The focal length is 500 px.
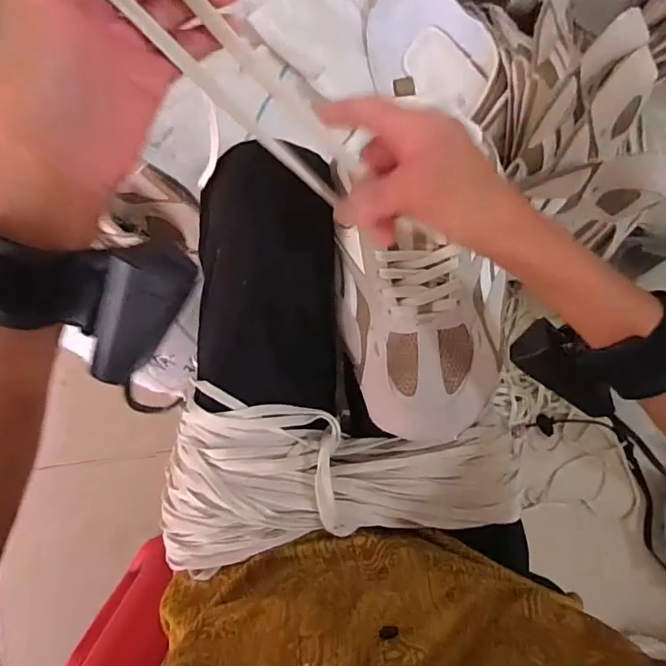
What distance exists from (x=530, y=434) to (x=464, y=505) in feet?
1.371

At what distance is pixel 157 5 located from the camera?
0.739 feet

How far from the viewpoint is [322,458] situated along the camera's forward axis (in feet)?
1.282

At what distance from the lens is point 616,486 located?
784 mm

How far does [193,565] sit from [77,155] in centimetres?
32.3

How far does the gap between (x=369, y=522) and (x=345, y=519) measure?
0.019 m

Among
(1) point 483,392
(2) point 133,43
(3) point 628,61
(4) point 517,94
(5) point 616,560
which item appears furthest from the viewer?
(5) point 616,560

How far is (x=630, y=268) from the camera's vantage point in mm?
762

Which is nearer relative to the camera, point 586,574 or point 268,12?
point 268,12

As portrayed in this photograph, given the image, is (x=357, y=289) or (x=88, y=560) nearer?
(x=357, y=289)

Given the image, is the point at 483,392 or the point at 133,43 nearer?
the point at 133,43

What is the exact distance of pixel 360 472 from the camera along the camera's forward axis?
15.83 inches

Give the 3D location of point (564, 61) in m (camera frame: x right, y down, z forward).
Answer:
(0.295, -0.348, 0.645)

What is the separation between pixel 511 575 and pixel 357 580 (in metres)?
0.122

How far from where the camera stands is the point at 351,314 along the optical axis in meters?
0.412

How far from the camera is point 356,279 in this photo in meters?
0.399

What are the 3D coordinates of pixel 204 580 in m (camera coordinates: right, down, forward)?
(-0.102, 0.196, 0.399)

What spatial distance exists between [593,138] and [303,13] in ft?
1.432

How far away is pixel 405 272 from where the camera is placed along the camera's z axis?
15.03 inches

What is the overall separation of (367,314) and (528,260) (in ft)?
0.521

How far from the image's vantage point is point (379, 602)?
1.136 feet

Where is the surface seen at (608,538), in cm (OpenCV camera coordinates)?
(43.3, 32.2, 79.3)

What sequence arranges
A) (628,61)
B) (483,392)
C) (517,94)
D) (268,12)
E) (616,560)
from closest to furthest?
(483,392) → (628,61) → (517,94) → (268,12) → (616,560)
